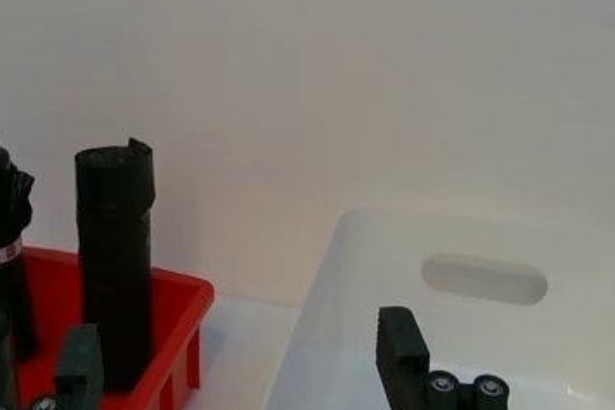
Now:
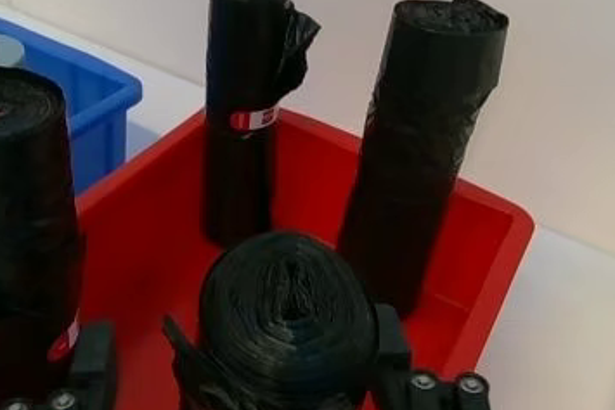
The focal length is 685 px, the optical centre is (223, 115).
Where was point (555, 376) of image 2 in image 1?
[257, 401]
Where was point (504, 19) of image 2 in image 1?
[149, 150]
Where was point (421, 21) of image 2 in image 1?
[91, 162]
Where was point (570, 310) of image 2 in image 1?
[272, 354]
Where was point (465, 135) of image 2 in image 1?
[142, 234]
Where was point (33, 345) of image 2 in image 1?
out of view
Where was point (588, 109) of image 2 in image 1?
[255, 205]
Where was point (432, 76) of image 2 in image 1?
[105, 197]
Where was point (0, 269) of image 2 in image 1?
out of view
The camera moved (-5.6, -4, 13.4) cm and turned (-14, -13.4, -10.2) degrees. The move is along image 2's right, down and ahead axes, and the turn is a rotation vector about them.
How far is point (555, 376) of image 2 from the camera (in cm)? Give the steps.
In image 1: (257, 401)
Lens distortion: small
Corrected for the turn = (257, 401) rotated by (14, 13.4, 10.2) degrees = (379, 241)
Parallax in x = 379 − 555 = -176 px
Pixels from centre = 379 − 223 = 156 px
Depth = (focal length × move right − pixels from centre × move ahead) ÷ parallax = (685 × (-5.6) − 156 × 13.4) ÷ (-176) = (-3836 − 2090.4) ÷ (-176) = -5926.4 ÷ (-176) = 33.7 cm
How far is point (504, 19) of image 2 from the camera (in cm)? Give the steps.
In image 1: (149, 150)
Lens distortion: small
Corrected for the turn = (149, 150) rotated by (14, 13.4, 10.2) degrees = (320, -19)
Parallax in x = 320 − 504 = -184 px
Pixels from centre = 320 − 223 = 97 px
Depth = (focal length × move right − pixels from centre × move ahead) ÷ parallax = (685 × (-5.6) − 97 × 13.4) ÷ (-184) = (-3836 − 1299.8) ÷ (-184) = -5135.8 ÷ (-184) = 27.9 cm
